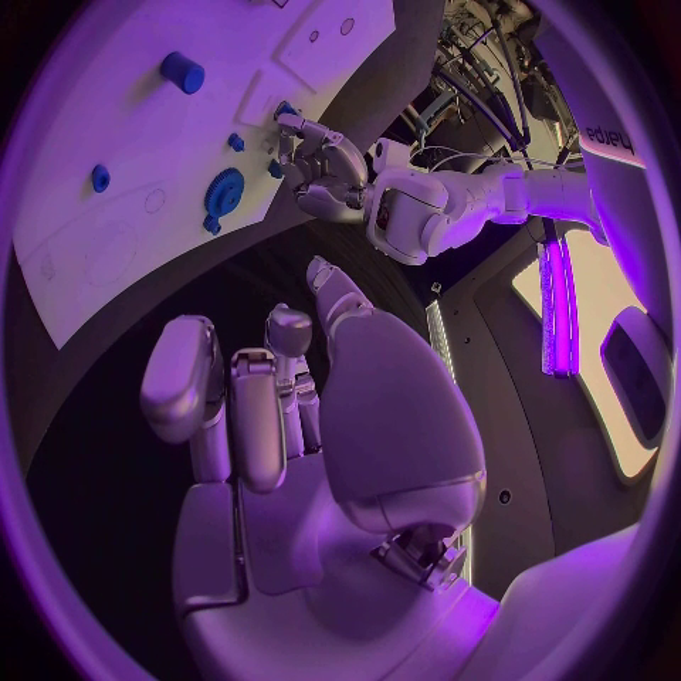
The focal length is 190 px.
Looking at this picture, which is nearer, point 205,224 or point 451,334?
point 205,224

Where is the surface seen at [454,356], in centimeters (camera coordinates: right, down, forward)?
(131.7, 14.1, 187.8)

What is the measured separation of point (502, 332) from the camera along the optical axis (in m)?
1.496

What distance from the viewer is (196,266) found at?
0.907 feet

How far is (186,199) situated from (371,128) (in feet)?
1.689

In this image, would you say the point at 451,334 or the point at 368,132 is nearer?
the point at 368,132

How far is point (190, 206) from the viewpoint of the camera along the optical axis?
17.1 cm

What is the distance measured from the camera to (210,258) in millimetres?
305

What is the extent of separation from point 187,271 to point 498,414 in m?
1.886

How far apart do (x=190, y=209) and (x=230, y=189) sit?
0.054m

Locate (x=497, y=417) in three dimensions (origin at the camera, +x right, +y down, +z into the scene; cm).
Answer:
(128.9, 49.1, 116.0)

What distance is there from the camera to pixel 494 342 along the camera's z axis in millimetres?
1531

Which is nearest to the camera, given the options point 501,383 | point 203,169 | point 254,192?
point 203,169

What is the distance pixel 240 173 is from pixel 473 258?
3219 millimetres

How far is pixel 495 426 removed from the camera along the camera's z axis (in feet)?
3.732

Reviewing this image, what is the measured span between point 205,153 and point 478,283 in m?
2.972

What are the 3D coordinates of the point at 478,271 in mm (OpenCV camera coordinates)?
(2102, -813, 2284)

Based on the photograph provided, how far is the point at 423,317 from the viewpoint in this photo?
271.1 cm

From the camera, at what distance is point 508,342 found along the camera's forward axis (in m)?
1.387

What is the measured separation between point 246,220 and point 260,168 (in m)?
0.101

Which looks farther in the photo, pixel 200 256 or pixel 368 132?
pixel 368 132

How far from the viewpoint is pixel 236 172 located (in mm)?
189

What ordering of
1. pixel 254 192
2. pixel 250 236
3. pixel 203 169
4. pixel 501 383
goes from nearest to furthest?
pixel 203 169 < pixel 254 192 < pixel 250 236 < pixel 501 383
